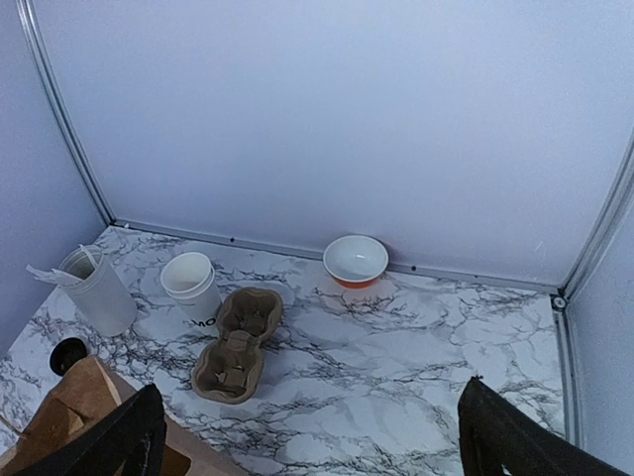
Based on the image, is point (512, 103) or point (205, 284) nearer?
point (512, 103)

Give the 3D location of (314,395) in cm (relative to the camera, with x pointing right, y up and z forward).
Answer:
(0.9, -24.1, 48.0)

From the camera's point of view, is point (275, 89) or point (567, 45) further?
point (275, 89)

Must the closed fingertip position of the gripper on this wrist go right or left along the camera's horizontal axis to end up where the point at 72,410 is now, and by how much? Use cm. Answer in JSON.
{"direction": "left", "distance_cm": 18.8}

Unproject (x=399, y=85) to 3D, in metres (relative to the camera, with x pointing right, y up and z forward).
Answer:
(0.133, 0.218, 0.457)

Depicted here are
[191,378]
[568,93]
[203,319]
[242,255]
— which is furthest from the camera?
[242,255]

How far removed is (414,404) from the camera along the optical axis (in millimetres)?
450

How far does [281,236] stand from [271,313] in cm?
22.5

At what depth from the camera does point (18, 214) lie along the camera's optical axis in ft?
2.051

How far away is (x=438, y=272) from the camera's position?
2.094 ft

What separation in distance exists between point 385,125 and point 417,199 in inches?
5.72

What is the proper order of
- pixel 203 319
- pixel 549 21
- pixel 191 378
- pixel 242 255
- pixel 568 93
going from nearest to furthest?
pixel 549 21 → pixel 568 93 → pixel 191 378 → pixel 203 319 → pixel 242 255

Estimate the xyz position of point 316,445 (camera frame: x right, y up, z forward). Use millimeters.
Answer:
(11, -295, 419)

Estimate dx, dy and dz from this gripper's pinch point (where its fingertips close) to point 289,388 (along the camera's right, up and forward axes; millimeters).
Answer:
(-31, -184, 399)

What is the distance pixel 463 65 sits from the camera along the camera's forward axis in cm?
40.4

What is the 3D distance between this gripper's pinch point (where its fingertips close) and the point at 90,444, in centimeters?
6.3

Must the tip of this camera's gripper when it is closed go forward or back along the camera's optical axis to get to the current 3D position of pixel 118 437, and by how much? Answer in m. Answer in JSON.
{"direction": "back", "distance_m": 0.028}

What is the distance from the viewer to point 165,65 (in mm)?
546

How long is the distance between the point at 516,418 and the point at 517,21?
1.577 ft

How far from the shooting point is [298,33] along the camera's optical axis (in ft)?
1.471

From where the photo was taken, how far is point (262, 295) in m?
0.581

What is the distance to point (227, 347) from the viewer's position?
51.0 cm

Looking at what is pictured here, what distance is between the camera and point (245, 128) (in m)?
0.589

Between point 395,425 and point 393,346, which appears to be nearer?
point 395,425

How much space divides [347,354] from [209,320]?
0.243m

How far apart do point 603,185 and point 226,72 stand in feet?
2.196

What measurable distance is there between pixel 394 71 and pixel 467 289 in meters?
0.411
